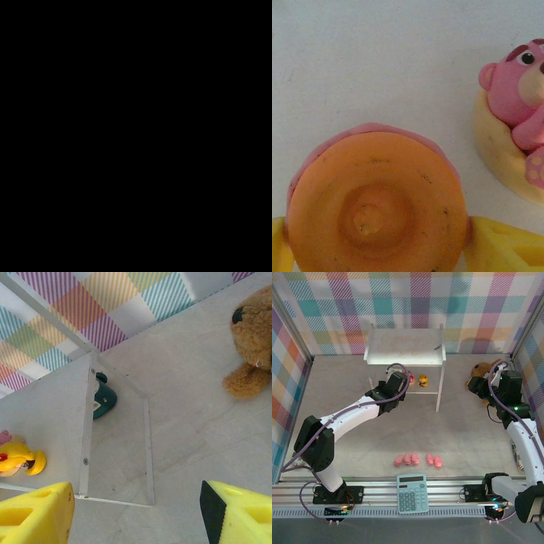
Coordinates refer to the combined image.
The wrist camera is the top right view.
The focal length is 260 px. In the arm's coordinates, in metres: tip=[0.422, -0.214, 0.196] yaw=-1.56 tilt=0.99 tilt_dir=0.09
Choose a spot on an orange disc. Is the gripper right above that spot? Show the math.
Orange disc: pixel (376, 223)
Going straight down, the gripper lands at: (379, 233)
Offset right in the picture ≈ 0.001 m
Offset up in the picture ≈ 0.000 m
Picture right, in the arm's axes = (cos(yaw), sin(yaw)) = (cos(-1.56), sin(-1.56)) = (0.011, -1.000)
Picture up, in the arm's axes = (-sin(yaw), cos(yaw)) = (1.000, 0.011)
Move = offset right × picture right + offset up × picture up = 0.001 × (0.011, -1.000) + 0.000 × (1.000, 0.011) = (0.000, -0.001) m
New position = tip + move = (0.422, -0.214) + (0.000, -0.001) = (0.422, -0.215) m
Distance to move = √(0.000² + (-0.001)²) = 0.001 m
Lined up (within 0.02 m)? 0.001 < 0.02, so yes
